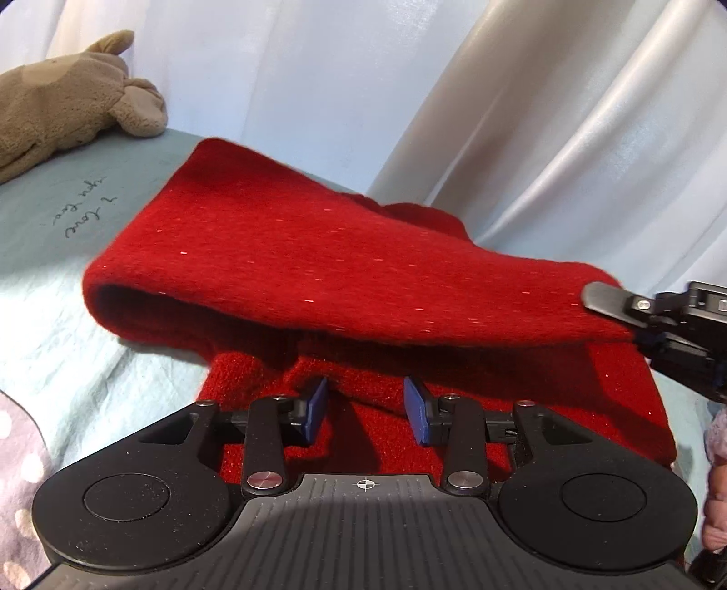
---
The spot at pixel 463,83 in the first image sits 276 mm from the camera.
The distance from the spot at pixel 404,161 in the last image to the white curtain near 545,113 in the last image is 172 mm.
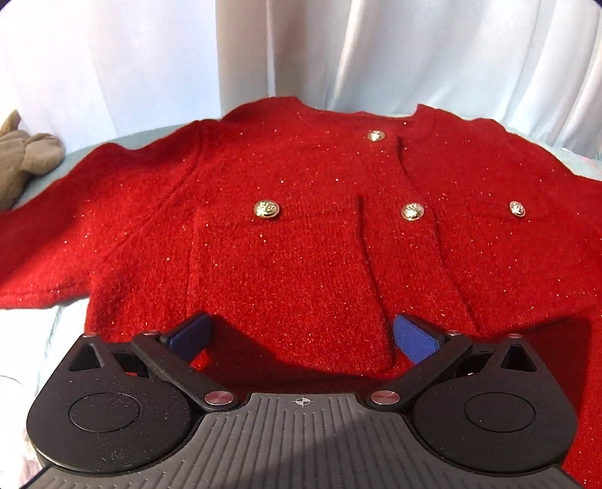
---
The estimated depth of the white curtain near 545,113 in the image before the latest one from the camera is 290 mm.
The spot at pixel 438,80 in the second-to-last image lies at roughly 283 mm from the camera.
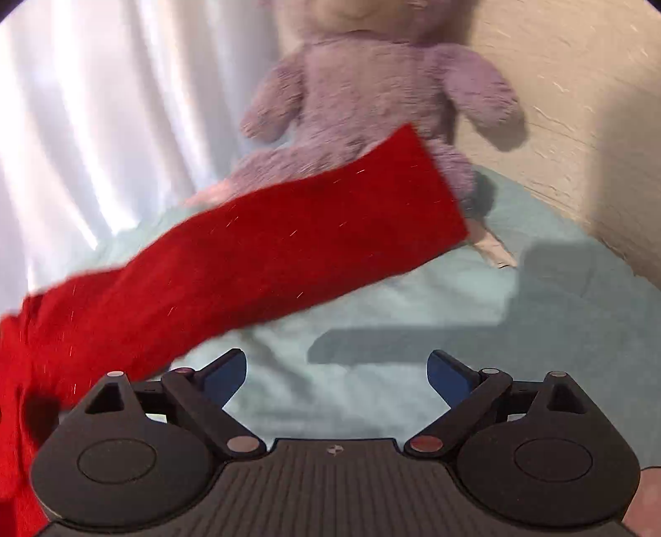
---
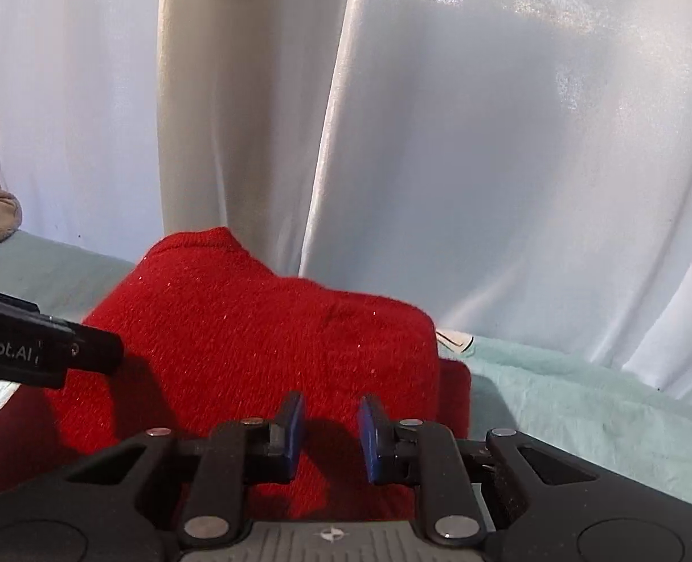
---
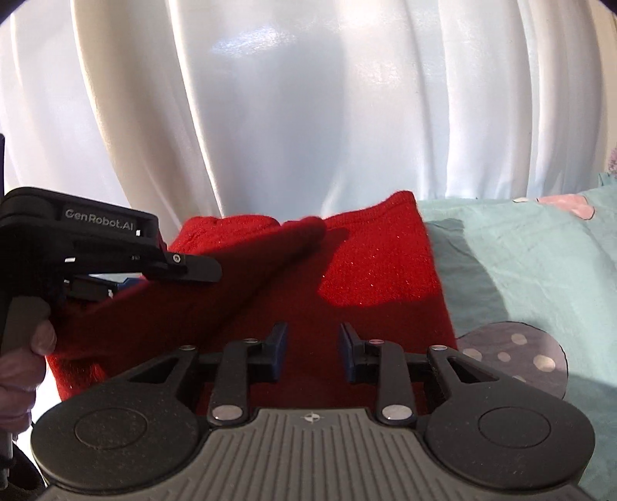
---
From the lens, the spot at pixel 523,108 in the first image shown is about 290 mm away.
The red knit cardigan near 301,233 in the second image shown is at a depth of 187 mm.
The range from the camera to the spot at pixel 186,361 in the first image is 165 mm.
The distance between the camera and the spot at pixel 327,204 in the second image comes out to 204 mm.
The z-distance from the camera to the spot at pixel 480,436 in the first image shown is 78 mm.
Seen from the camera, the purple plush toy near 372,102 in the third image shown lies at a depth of 268 mm.
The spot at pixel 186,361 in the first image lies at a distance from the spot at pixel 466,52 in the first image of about 344 mm.
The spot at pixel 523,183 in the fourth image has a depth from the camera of 328 mm.
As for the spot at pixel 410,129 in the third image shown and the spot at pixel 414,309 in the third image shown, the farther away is the spot at pixel 410,129 in the third image shown.
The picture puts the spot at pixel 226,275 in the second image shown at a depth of 167 mm.
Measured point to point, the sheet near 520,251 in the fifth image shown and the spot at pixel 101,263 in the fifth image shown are 349 mm apart.
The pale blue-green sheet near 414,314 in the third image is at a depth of 189 mm.
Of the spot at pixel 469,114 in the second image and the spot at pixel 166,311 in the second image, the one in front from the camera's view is the spot at pixel 166,311 in the second image.
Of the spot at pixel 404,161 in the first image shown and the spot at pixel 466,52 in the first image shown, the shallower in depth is the spot at pixel 466,52 in the first image shown.
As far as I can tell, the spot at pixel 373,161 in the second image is 238 mm from the camera.
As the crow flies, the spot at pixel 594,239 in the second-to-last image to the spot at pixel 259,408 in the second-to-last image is 315 mm.
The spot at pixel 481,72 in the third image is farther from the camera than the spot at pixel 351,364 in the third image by 49 mm.
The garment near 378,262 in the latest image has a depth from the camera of 204 mm.
